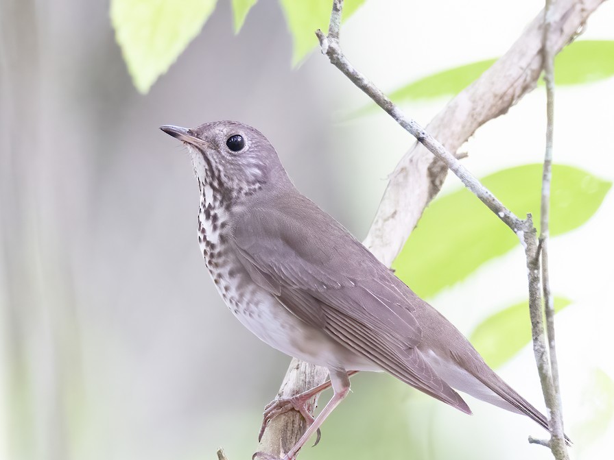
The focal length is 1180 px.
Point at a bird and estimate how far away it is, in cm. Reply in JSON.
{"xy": [317, 285], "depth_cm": 38.3}
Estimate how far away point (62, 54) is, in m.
0.546
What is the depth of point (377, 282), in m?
0.383
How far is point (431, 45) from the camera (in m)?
0.542
